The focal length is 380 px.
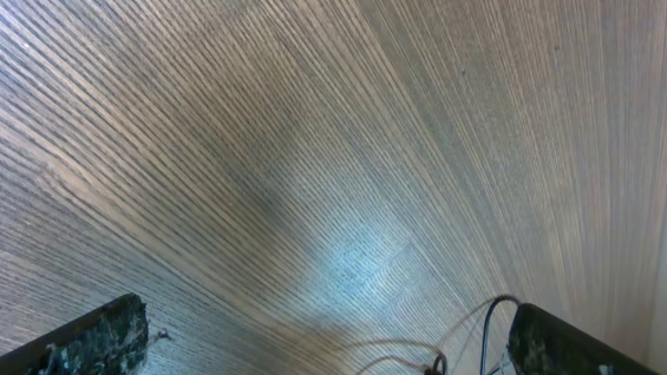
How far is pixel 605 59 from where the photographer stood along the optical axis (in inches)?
10.41

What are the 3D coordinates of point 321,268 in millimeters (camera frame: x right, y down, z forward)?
(-7, 45, 214)

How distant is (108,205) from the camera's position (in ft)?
0.48

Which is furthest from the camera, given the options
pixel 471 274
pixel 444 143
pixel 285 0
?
pixel 471 274

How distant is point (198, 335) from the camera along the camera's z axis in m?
0.19

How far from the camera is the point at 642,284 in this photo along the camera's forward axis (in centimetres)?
53.7

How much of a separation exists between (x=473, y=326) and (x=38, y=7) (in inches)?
13.88

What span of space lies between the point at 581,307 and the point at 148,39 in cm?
51.9

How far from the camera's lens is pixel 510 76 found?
22.4 centimetres

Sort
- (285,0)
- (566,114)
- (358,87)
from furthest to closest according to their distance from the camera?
(566,114)
(358,87)
(285,0)

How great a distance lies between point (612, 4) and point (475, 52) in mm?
120

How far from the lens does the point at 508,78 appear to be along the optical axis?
0.22m

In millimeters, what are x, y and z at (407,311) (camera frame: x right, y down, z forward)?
(53, 89, 275)

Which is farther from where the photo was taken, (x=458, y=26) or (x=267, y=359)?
(x=267, y=359)

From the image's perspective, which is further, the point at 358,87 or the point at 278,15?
the point at 358,87

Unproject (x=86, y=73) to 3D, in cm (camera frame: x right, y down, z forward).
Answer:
(-8.1, -3.7, 12.4)

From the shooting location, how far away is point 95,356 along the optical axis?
76mm

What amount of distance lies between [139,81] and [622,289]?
1.991ft

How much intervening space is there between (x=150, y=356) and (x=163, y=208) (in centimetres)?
8.0

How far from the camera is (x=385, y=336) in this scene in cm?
27.4

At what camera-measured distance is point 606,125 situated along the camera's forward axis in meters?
0.30

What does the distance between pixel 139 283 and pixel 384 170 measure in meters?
0.13

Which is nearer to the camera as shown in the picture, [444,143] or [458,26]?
[458,26]
